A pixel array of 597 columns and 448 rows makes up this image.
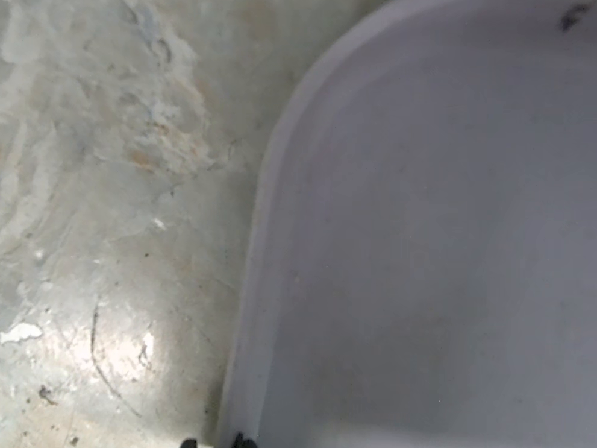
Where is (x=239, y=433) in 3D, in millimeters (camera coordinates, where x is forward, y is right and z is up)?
(93, -14, -46)

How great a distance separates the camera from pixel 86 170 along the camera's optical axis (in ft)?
0.260

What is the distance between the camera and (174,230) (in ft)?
0.273

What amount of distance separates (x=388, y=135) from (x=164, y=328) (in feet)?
0.199

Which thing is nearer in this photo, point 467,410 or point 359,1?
point 359,1

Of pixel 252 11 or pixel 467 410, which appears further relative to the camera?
pixel 467 410

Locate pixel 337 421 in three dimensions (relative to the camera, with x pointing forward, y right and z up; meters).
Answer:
(0.096, 0.008, -0.042)

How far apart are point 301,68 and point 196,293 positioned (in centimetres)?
4.8

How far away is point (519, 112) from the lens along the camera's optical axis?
8.7cm

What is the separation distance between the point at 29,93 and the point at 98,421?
0.243 ft

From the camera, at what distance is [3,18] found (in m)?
0.072

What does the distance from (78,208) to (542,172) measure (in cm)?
9.3

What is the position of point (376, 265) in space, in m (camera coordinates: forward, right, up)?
(0.090, 0.015, -0.008)

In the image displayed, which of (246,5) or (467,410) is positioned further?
(467,410)

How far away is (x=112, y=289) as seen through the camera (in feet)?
0.280

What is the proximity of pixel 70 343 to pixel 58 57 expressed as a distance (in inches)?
2.38

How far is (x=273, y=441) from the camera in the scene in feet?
0.314

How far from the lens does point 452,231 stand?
90mm

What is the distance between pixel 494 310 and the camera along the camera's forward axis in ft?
0.310

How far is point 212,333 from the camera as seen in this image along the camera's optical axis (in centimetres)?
9.0
